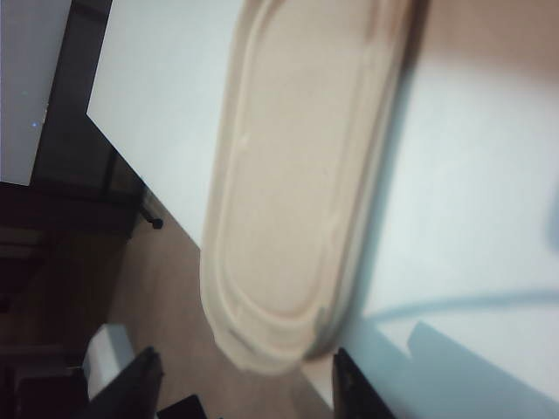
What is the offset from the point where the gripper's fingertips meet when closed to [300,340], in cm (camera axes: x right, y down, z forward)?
(1.5, 1.7, 6.9)

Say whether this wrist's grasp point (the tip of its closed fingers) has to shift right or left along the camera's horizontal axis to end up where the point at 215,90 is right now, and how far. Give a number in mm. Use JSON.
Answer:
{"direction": "left", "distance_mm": 41}

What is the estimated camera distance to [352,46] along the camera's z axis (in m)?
0.167

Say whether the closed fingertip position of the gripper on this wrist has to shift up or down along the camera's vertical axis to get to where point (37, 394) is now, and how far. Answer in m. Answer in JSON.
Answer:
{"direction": "down", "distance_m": 0.157}

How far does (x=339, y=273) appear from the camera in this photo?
0.152 metres

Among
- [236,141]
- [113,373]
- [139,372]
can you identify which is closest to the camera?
[139,372]

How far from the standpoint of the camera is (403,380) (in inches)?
5.23

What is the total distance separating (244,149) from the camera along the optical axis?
0.229m

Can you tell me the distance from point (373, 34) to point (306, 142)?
0.053m

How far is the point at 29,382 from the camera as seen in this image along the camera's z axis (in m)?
0.424

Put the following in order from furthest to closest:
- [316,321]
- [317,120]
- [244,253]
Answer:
[244,253]
[317,120]
[316,321]

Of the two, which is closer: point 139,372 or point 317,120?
point 139,372

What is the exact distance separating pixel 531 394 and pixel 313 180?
108mm

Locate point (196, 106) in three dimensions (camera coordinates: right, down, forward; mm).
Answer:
(-69, -80, 313)

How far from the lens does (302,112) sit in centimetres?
19.0

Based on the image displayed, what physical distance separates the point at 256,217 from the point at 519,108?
0.427 ft

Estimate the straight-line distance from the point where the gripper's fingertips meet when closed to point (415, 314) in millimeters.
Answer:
64

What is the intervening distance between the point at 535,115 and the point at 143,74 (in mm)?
431

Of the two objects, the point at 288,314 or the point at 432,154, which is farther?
the point at 288,314

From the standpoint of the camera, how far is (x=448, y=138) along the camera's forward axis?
0.431ft

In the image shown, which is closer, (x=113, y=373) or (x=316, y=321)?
(x=316, y=321)

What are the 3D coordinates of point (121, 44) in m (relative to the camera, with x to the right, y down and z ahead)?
(-0.229, -0.230, 0.562)

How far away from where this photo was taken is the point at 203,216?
274mm

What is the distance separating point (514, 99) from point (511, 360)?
7.3cm

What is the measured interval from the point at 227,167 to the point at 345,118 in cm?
9.9

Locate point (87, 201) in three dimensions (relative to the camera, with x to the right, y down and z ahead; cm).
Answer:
(-106.1, -3.8, 215.3)

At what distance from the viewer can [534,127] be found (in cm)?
11.1
